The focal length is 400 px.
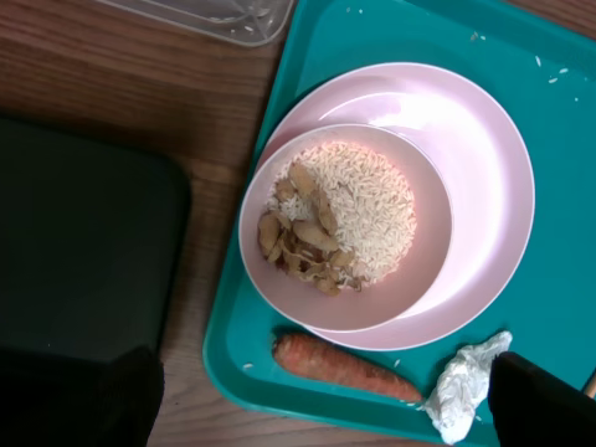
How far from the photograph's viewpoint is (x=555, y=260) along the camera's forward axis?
28.8cm

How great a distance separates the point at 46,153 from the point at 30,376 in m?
0.150

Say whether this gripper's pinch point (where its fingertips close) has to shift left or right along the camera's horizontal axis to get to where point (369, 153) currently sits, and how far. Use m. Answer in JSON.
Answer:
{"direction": "right", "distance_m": 0.038}

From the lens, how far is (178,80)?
0.248 meters

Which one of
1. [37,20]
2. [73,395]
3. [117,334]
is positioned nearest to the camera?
[73,395]

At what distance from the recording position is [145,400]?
90mm

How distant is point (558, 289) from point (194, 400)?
0.938 ft

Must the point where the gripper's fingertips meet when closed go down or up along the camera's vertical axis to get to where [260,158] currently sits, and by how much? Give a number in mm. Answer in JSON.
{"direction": "up", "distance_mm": 73}

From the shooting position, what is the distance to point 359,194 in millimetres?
246

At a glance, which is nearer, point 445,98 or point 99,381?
point 99,381

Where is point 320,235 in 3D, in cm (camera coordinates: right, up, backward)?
(1.4, -0.7, -23.6)

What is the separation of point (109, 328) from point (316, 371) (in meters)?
0.140

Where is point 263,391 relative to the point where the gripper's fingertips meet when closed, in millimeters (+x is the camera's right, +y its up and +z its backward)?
(-30, -87, -197)

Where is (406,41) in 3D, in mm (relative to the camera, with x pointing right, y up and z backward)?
(68, 114, -247)

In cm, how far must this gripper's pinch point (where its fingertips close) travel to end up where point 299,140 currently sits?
15.3

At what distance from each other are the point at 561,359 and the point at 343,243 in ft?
0.717

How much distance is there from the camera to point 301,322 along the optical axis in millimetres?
231

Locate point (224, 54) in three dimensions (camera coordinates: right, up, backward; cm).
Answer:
(-4.4, 10.2, -24.6)

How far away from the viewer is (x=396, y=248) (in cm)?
25.4

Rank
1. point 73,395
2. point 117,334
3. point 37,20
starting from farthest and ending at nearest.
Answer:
point 117,334 → point 37,20 → point 73,395

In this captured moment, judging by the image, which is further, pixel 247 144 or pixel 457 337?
pixel 457 337

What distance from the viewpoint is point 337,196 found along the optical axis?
245mm

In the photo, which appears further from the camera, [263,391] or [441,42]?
[263,391]

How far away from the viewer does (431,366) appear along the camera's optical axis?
301mm

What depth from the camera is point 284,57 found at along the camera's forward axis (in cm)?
23.2

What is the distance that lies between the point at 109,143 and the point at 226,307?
0.126 metres

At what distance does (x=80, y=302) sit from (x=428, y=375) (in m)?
0.252
